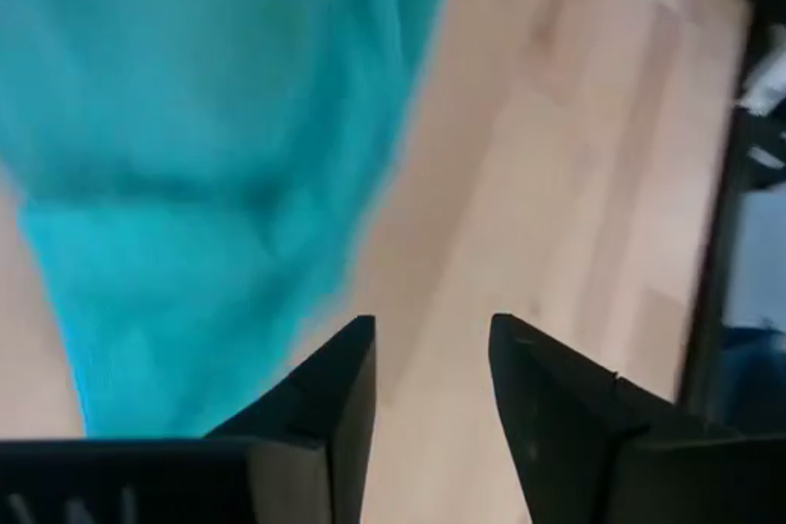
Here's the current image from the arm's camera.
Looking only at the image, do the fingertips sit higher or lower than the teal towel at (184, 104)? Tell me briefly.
The fingertips are lower in the image.

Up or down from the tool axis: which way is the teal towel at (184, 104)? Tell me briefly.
It's up.

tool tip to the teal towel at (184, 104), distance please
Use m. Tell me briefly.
0.203m from the fingertips.

